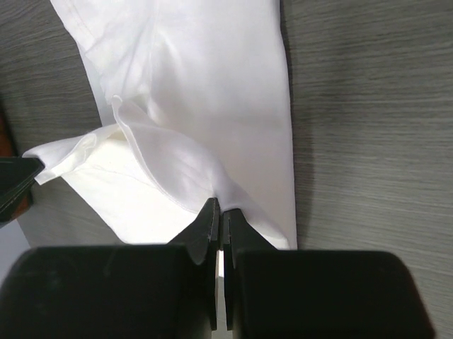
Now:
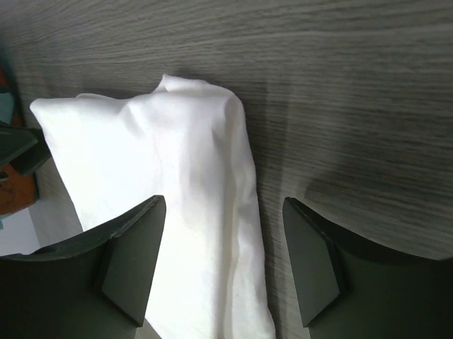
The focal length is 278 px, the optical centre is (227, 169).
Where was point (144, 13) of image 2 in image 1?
out of view
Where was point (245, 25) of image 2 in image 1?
out of view
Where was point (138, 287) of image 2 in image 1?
on the gripper
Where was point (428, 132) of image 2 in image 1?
out of view
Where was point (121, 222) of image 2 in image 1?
on the gripper
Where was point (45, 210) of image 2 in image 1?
[43, 213]
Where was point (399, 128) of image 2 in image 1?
out of view
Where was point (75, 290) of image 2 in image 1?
on the gripper
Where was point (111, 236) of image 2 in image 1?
on the gripper
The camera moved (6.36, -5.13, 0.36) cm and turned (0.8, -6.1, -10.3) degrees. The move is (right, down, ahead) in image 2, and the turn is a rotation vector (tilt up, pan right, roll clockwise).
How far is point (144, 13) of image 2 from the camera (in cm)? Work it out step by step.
Same point in image 1: out of view, so can't triangulate
Estimated depth: about 19.8 cm
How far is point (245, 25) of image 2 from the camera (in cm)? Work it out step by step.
Same point in image 1: out of view, so can't triangulate
Estimated depth: about 14.9 cm
